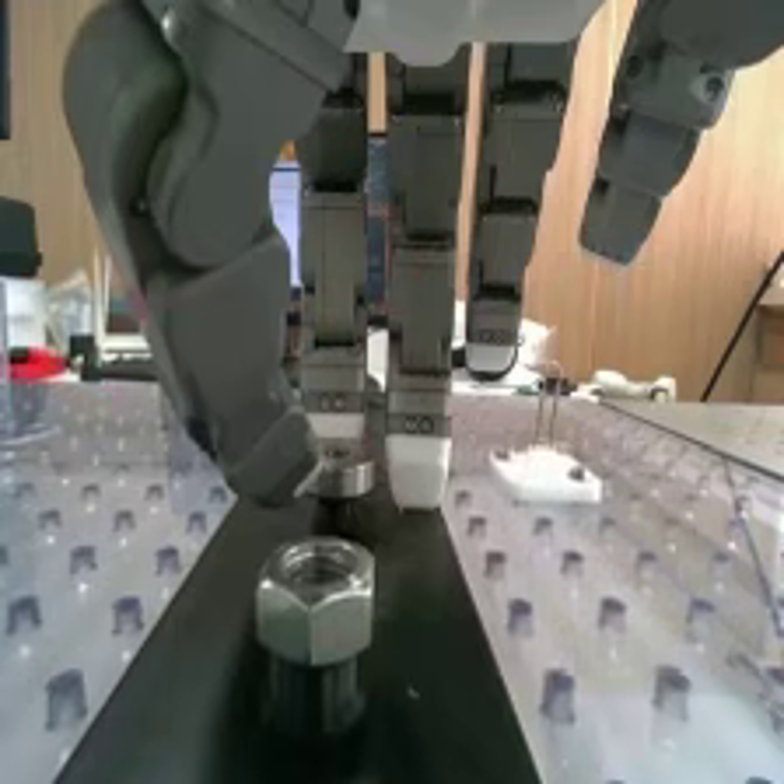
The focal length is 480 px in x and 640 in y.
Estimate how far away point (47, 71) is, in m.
2.43
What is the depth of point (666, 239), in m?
2.68
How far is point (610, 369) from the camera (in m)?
2.69
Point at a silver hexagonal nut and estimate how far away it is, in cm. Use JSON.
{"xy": [313, 596], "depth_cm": 7.2}
